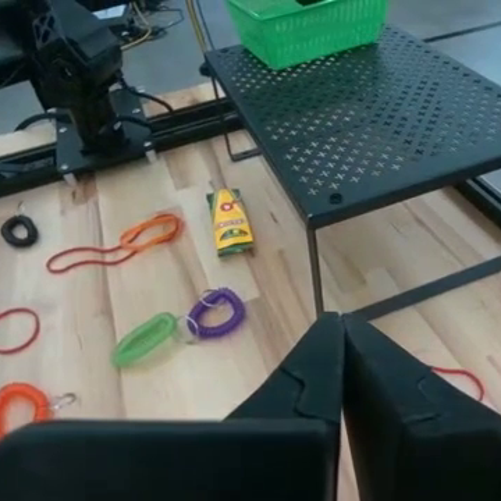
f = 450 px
<question>Will moving the gripper forward by 7 in overshoot the green basket at [294, 32] at the fingertips? Return a boolean.</question>
<answer>false</answer>
<question>Must the gripper travel right to line up horizontally with the green basket at [294, 32], which stays where it is? Return a boolean.</question>
<answer>false</answer>
